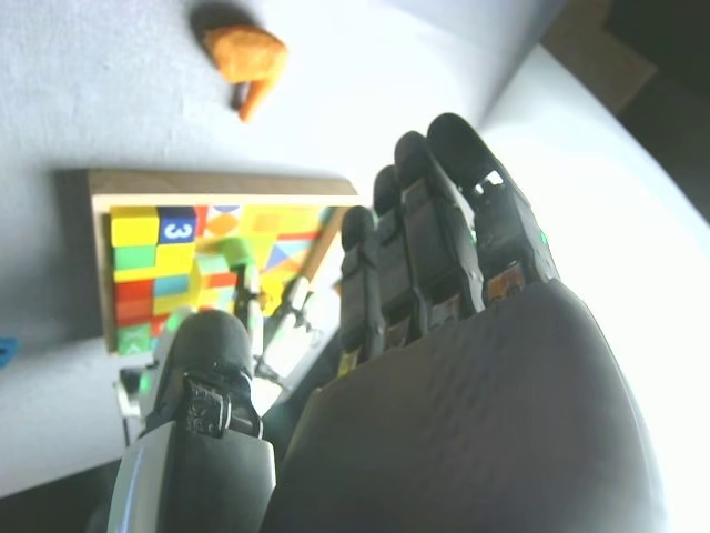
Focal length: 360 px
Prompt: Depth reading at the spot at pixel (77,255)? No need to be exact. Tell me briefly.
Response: That's 30 cm.

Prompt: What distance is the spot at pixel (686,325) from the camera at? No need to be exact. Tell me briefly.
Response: Maybe 41 cm.

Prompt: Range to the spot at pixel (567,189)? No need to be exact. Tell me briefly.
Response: 45 cm or so.

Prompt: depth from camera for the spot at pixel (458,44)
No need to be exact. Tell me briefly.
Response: Approximately 33 cm.

